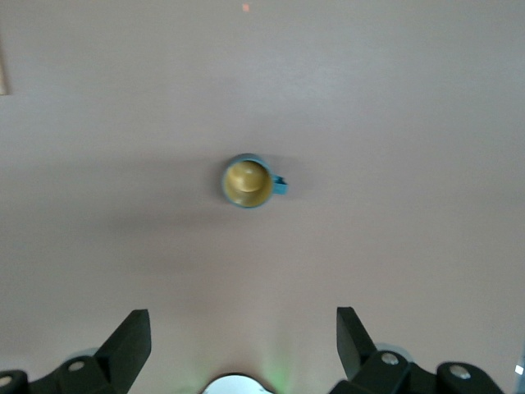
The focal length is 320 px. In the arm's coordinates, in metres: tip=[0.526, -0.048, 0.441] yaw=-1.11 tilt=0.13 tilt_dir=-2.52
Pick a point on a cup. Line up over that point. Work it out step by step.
Cup: at (250, 182)
Where the gripper would land: (250, 172)
Gap right in the image ≈ -0.001 m
Gap up in the image ≈ -0.018 m
Image right, in the arm's axes = (cos(yaw), sin(yaw)) = (cos(-1.11), sin(-1.11)) = (0.445, -0.896)
Image up, in the arm's axes = (-sin(yaw), cos(yaw)) = (0.896, 0.445)
Move = gap right × image right + gap up × image up = -0.001 × (0.445, -0.896) + (-0.018) × (0.896, 0.445) = (-0.017, -0.007) m
New position = tip + move = (0.526, -0.048) + (-0.017, -0.007) = (0.509, -0.055) m
Distance to move = √((-0.017)² + (-0.007)²) = 0.018 m
Lined up before moving (within 0.02 m)? 0.018 < 0.02, so yes
